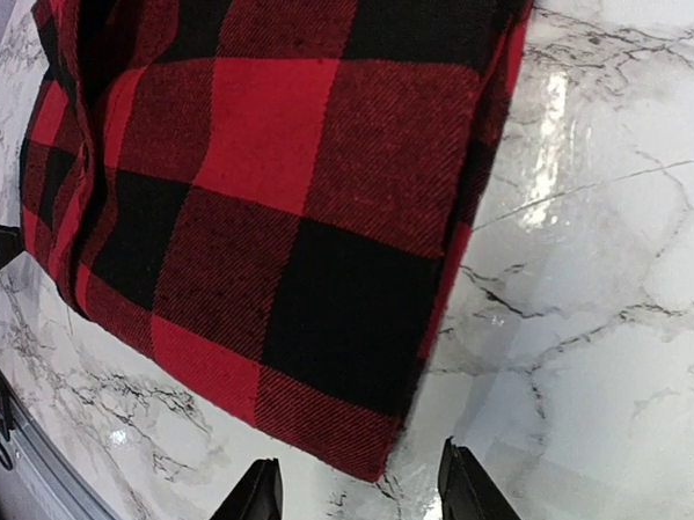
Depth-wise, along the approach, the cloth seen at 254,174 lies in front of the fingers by 4 centimeters.
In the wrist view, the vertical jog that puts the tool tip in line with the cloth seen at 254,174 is 7 centimeters up.
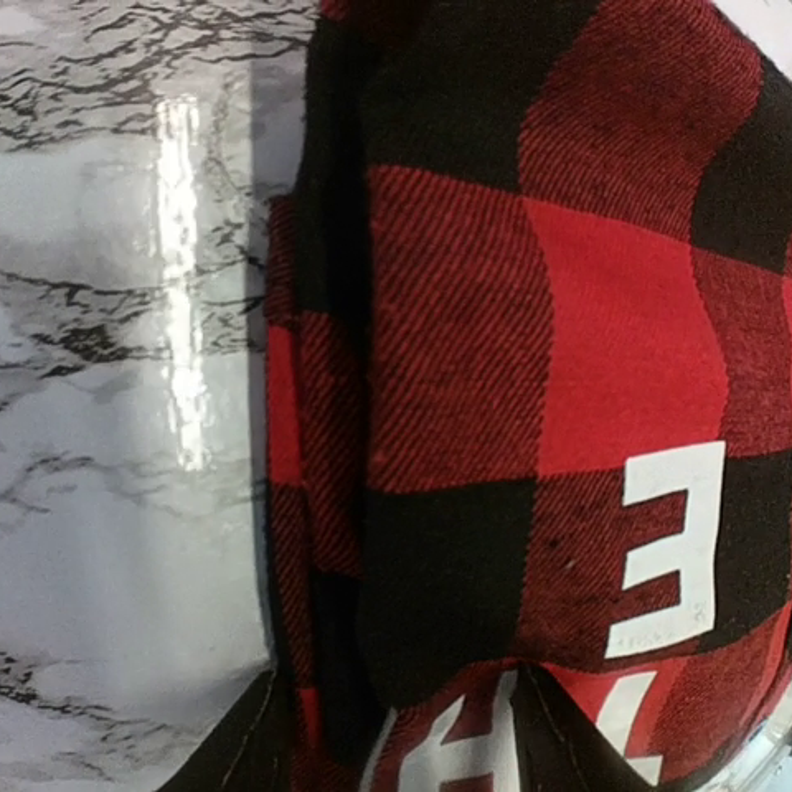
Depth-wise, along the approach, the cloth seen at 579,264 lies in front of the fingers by 2 centimeters.
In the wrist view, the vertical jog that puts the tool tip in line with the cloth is 7 centimeters up.
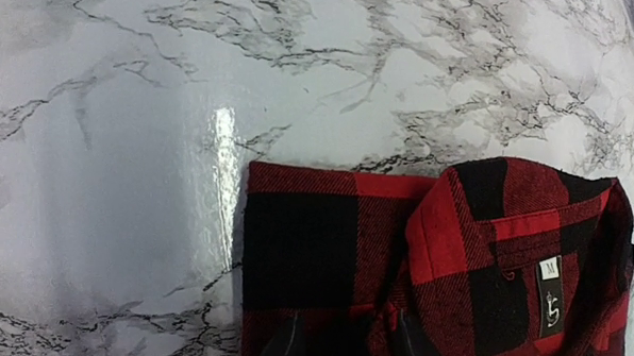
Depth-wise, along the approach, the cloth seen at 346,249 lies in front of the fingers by 3 centimeters.
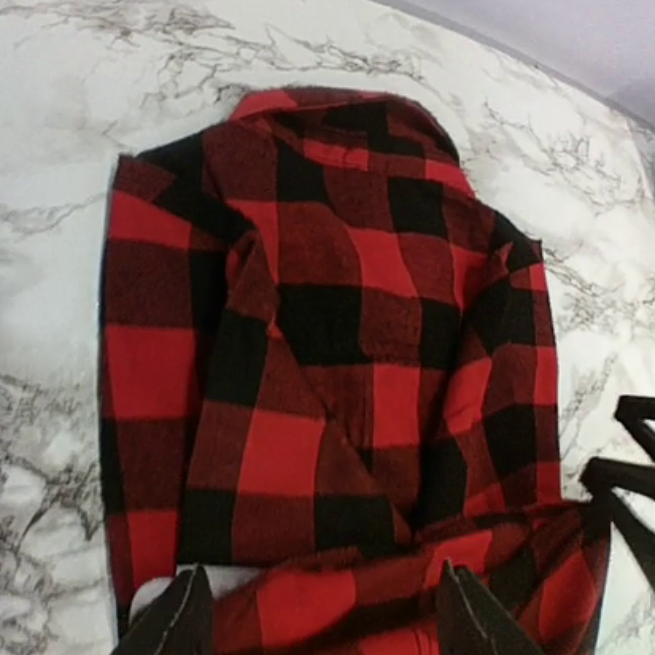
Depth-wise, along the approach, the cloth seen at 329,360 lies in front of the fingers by 15 centimeters.
